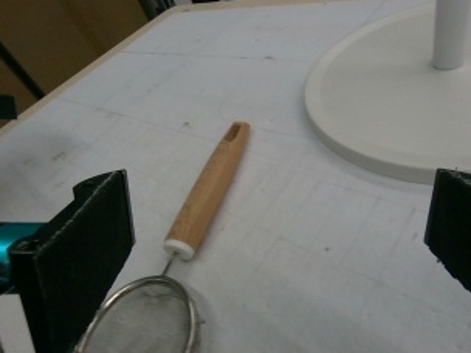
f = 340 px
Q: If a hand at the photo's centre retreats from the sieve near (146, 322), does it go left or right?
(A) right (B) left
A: A
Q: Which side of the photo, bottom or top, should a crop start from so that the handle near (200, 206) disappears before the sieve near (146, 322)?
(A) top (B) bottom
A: A
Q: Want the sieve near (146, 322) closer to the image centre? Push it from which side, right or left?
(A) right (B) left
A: B
